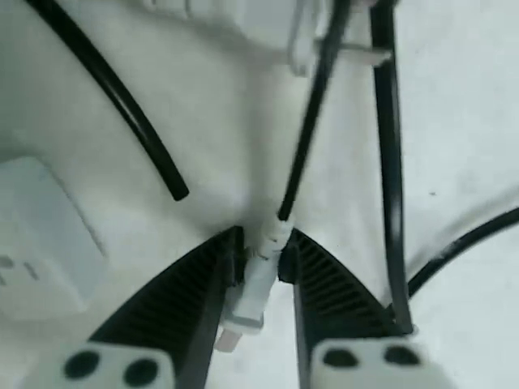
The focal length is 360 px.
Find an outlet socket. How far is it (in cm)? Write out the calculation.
Location: (36, 244)
Edge pixels: (53, 177), (53, 317)
Apparent span = 317 - 177 = 140 px
Real span ~ 4.3 cm
Depth = focal length * real span / apparent span = 360 * 4.3 / 140 = 11.1 cm
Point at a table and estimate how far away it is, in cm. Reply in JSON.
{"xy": [470, 121], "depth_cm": 9.5}
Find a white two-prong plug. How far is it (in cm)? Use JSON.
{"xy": [252, 294], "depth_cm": 12.2}
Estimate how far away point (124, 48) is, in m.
0.088
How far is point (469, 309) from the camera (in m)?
0.133
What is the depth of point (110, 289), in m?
0.135
